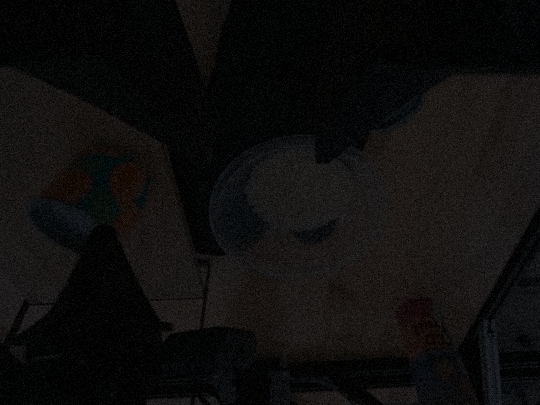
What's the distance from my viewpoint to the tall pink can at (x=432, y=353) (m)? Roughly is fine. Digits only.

0.44

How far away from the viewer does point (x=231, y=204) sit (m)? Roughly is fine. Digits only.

0.33

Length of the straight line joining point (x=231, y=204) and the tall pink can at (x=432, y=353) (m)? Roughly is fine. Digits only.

0.32

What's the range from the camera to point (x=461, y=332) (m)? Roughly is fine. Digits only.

0.56

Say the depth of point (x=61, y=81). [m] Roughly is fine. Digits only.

0.06

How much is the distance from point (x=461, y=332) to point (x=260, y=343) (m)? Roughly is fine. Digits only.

0.32

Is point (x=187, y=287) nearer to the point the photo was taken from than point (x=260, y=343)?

yes

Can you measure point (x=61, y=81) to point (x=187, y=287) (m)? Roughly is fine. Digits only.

0.37

